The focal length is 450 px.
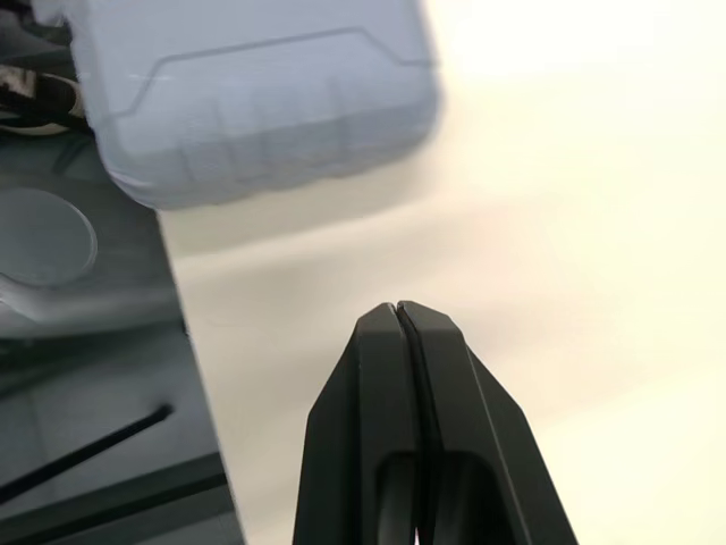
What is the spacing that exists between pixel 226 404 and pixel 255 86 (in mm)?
120

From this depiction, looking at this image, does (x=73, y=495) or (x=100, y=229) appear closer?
(x=100, y=229)

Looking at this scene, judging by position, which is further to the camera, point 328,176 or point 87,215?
point 87,215

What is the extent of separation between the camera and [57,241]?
0.797ft

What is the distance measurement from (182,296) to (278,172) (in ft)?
0.211

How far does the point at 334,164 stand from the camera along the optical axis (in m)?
0.165

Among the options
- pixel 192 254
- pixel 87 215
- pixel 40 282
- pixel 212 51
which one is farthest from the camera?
pixel 87 215

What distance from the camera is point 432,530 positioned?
0.062 meters

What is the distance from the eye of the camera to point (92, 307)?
258mm

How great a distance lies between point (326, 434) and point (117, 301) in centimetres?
25.4

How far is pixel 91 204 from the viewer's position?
266 mm

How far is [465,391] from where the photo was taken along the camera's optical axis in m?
0.064

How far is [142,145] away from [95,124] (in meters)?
0.014

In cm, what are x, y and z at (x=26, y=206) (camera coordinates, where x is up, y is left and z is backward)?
(3.6, 18.2, -23.6)

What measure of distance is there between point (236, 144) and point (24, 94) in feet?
2.966

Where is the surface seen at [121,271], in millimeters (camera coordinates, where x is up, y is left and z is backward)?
(1, 149, -270)

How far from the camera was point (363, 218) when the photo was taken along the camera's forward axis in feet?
0.606

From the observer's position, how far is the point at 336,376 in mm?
71

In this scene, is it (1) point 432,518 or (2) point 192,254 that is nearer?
(1) point 432,518

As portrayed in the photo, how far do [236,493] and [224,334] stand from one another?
0.064m

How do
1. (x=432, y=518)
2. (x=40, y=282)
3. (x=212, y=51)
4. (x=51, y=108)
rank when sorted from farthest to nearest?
1. (x=51, y=108)
2. (x=40, y=282)
3. (x=212, y=51)
4. (x=432, y=518)

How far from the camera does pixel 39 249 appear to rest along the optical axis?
0.236m

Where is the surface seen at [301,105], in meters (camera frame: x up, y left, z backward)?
(0.055, 0.020, -0.143)
